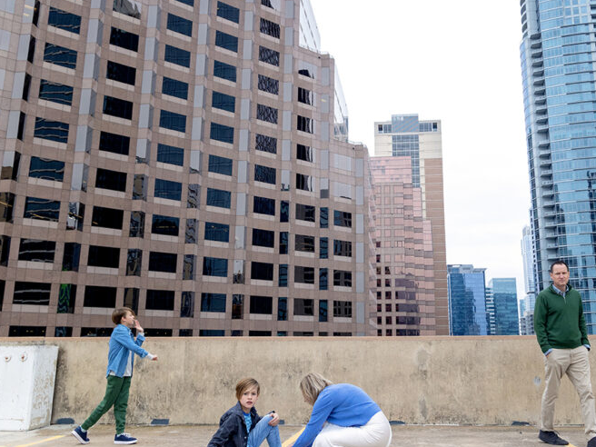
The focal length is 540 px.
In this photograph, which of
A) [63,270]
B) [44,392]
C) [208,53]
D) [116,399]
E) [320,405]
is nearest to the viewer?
[320,405]

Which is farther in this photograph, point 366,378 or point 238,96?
point 238,96

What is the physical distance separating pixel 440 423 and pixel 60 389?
5993mm

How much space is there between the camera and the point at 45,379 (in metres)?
8.89

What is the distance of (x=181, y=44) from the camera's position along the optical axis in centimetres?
6099

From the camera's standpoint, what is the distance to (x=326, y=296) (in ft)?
215

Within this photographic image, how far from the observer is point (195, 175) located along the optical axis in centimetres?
5908

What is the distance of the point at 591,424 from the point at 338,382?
144 inches

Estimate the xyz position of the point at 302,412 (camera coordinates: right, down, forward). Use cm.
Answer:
(8, 289, 842)

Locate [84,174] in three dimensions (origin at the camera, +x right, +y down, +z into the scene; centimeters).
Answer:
(-1994, -464, 5323)

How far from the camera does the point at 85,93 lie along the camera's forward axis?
54.4m

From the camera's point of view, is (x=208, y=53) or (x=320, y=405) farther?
(x=208, y=53)

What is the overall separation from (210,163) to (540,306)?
185 feet

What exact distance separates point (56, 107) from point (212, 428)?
51705 millimetres

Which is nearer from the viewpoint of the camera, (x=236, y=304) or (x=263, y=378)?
(x=263, y=378)

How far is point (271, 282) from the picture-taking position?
6189 cm

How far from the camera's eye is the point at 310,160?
6898 cm

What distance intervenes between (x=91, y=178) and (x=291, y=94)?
26641 millimetres

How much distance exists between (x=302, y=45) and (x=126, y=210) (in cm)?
3396

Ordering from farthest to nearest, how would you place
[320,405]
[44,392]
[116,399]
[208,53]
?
[208,53]
[44,392]
[116,399]
[320,405]

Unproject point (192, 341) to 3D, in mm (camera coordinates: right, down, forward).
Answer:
(-1652, 1859, 8890)

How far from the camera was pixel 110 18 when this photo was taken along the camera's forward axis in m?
57.0

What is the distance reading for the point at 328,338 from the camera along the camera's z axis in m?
8.67
